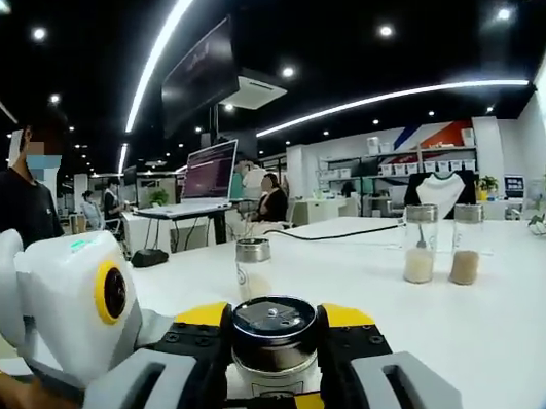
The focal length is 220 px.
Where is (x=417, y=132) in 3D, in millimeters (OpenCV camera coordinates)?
(3540, -1796, 4243)

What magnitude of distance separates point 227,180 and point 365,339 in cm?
74.1

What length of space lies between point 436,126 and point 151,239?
5786 mm

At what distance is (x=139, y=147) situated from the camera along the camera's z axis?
5025 mm

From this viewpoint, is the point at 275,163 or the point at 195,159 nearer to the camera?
the point at 195,159

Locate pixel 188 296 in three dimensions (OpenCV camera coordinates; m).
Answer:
(-0.131, 0.142, 0.297)

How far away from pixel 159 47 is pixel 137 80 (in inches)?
51.47

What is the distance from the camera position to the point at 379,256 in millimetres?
440

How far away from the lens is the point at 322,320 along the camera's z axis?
0.299ft

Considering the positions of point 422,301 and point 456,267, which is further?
point 456,267

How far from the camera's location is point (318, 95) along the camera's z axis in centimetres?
385.8

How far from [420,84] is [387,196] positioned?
2.681m

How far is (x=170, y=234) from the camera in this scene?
1.506 m

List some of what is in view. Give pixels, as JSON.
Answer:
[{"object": "white desk", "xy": [482, 322]}]

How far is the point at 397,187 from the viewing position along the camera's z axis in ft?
13.529

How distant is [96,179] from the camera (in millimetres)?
4657

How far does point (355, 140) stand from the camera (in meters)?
5.328

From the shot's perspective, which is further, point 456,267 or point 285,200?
point 285,200
